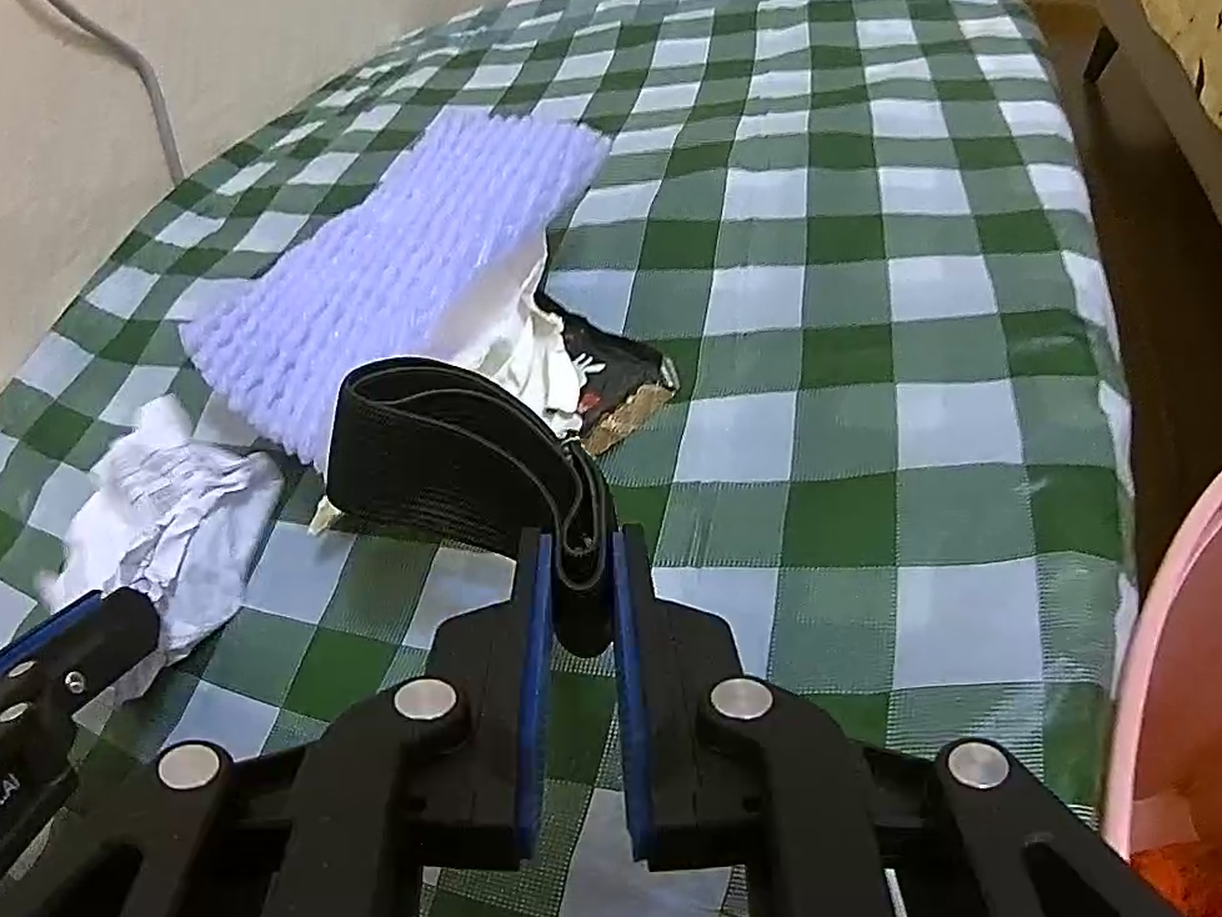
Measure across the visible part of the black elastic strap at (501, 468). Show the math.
Real span ≈ 2.8 cm
Edges: (457, 541), (535, 414)
Span in pixels = √((535 − 457)² + (541 − 414)²) = 149 px
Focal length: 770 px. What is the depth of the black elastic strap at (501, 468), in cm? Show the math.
Depth = focal length × real span / span in pixels = 770 × 2.8 / 149 = 14.5 cm
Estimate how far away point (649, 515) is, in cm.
19.6
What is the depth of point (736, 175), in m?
0.297
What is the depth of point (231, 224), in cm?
38.2
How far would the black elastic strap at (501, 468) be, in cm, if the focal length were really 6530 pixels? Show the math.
Depth = focal length × real span / span in pixels = 6530 × 2.8 / 149 = 122.7 cm
